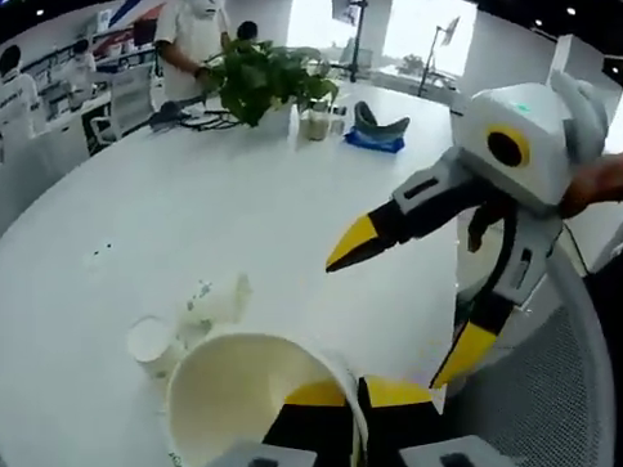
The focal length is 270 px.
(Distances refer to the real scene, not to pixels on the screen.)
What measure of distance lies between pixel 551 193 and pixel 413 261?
330 millimetres

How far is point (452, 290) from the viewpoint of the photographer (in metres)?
0.38

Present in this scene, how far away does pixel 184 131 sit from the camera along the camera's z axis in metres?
0.87

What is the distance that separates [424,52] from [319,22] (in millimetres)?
2139

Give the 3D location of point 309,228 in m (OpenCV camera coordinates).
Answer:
(-0.004, -0.009, 0.478)

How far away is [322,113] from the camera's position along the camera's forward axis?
78.2 cm

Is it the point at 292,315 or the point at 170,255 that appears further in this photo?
the point at 170,255

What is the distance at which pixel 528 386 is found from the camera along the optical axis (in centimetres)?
20.4

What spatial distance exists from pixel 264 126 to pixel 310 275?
1.871ft

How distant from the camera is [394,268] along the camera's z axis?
414mm

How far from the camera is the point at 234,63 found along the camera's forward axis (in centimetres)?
61.0

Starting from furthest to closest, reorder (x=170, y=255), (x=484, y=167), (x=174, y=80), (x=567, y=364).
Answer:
(x=174, y=80), (x=170, y=255), (x=567, y=364), (x=484, y=167)

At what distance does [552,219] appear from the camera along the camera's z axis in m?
0.12

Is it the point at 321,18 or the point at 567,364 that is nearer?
the point at 567,364

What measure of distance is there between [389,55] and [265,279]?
5.41 metres

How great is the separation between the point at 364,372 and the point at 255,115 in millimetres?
709

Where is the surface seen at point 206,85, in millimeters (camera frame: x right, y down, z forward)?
(-314, -421, 660)

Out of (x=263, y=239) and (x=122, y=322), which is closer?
(x=122, y=322)

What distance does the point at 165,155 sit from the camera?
716 millimetres

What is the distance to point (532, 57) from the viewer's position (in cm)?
301.9

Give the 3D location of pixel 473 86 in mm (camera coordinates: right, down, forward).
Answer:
(2917, -2878, 3962)

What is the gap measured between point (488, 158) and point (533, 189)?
0.109 feet

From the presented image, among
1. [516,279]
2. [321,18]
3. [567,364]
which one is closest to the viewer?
[516,279]
